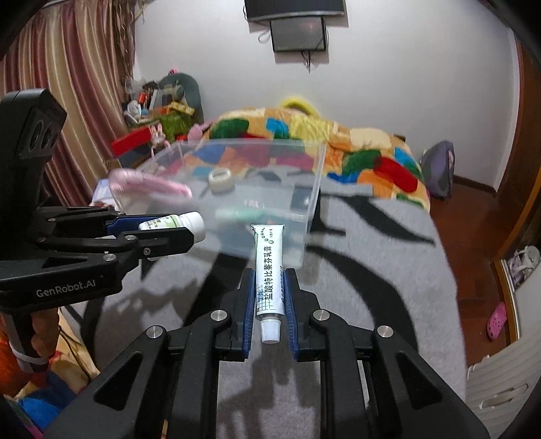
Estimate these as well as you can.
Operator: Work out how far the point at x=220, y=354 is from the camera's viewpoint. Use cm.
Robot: approximately 6.4 cm
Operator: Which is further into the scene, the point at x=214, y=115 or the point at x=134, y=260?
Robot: the point at x=214, y=115
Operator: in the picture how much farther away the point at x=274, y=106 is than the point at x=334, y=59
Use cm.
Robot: approximately 42.5 cm
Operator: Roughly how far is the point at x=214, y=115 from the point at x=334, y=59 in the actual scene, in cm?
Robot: approximately 117.4 cm
